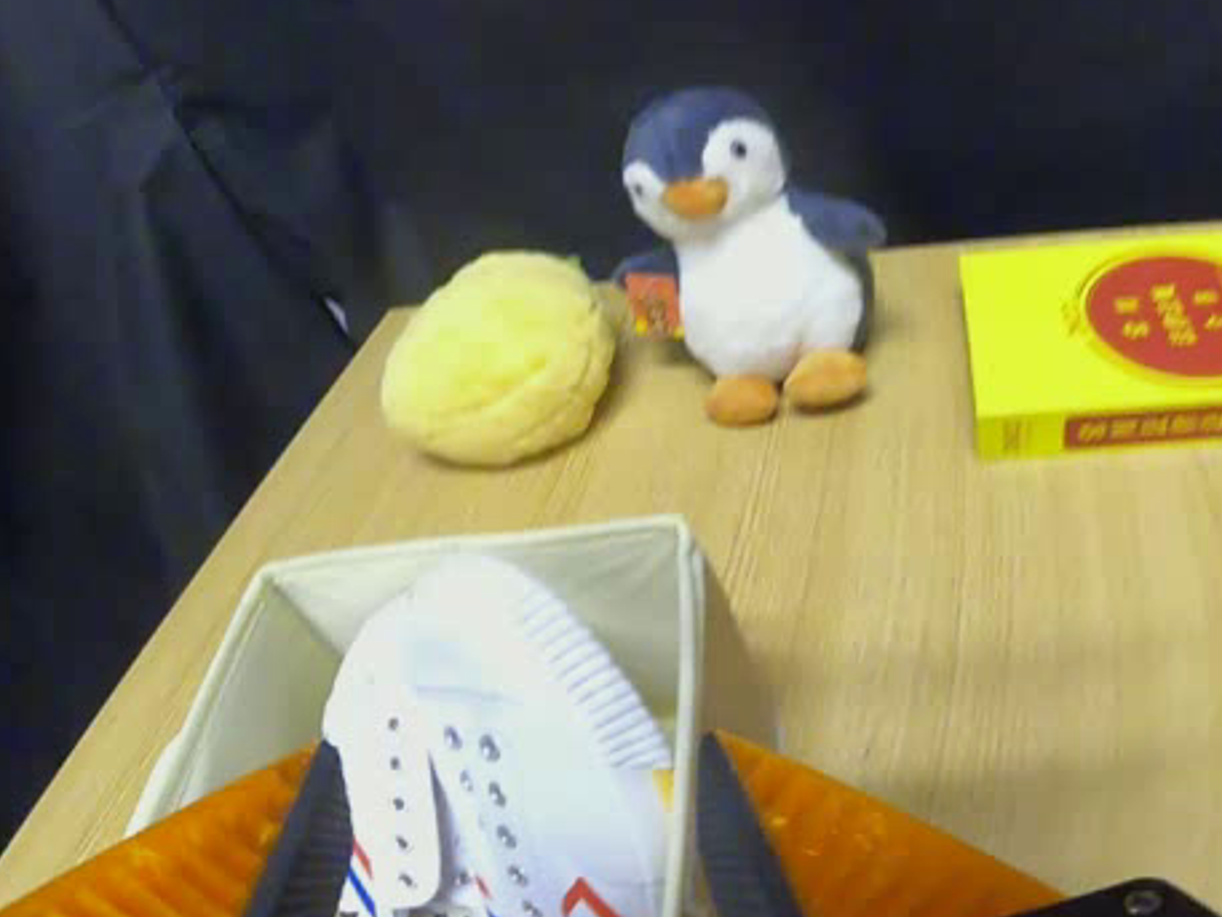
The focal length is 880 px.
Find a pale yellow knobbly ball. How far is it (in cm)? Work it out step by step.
Pixel: (501, 356)
Endpoints: (400, 334), (610, 387)
Size in the image = √((610 - 400)² + (387 - 334)²) = 217 px
Actual size ≈ 14.7 cm
Distance from the camera = focal length · actual size / size in the image = 880 · 14.7 / 217 = 59.6 cm
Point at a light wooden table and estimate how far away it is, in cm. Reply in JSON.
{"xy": [1177, 685], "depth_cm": 29.2}
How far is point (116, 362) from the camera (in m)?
1.013
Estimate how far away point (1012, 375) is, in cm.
44.2
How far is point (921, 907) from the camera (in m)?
0.080
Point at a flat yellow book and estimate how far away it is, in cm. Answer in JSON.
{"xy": [1164, 338], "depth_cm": 41.2}
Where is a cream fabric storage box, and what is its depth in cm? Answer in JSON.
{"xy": [643, 578], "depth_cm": 30.7}
